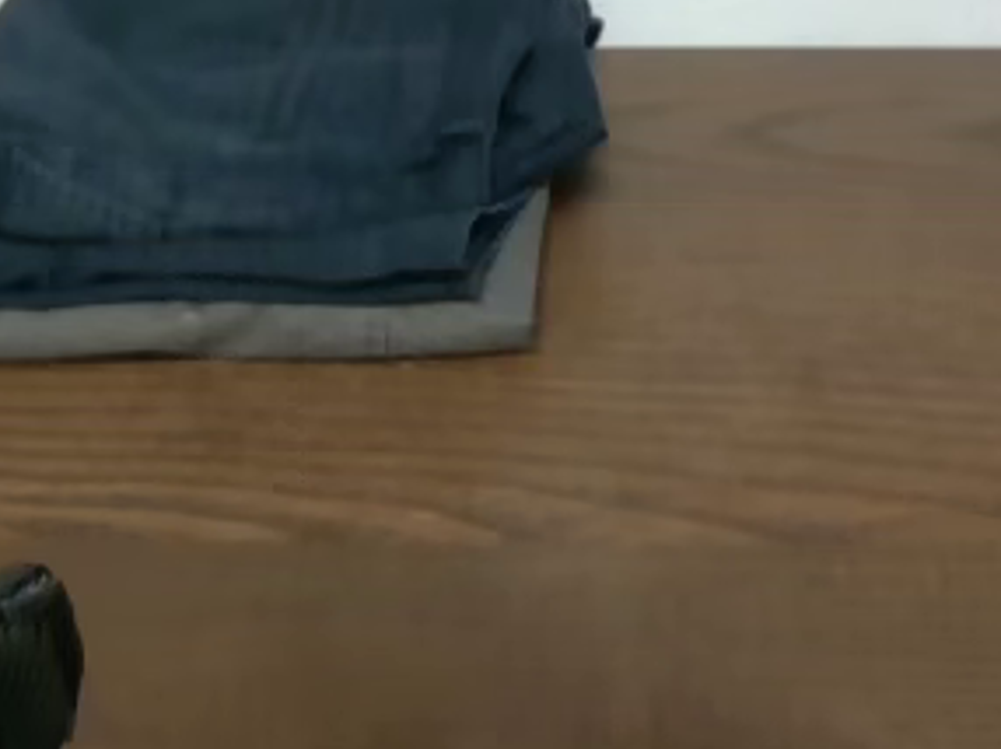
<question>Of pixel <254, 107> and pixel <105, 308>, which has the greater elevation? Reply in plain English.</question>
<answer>Pixel <254, 107> is higher.</answer>
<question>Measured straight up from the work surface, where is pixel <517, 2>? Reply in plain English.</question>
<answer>Its height is 0.062 m.</answer>
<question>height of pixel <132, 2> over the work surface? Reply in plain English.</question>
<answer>Its height is 0.069 m.</answer>
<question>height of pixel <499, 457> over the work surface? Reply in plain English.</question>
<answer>Its height is 0.000 m.</answer>
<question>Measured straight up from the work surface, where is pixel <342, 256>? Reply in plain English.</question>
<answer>It's 0.035 m up.</answer>
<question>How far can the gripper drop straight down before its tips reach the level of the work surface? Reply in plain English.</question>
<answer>The tips are 0.167 m up.</answer>
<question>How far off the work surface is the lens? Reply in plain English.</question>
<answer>The camera is at 0.246 m.</answer>
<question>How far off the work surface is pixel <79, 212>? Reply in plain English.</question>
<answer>Its height is 0.047 m.</answer>
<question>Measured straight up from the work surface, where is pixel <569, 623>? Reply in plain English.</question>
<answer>Its height is 0.000 m.</answer>
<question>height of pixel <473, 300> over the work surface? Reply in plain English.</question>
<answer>It's 0.021 m up.</answer>
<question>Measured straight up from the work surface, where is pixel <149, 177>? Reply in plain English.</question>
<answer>Its height is 0.048 m.</answer>
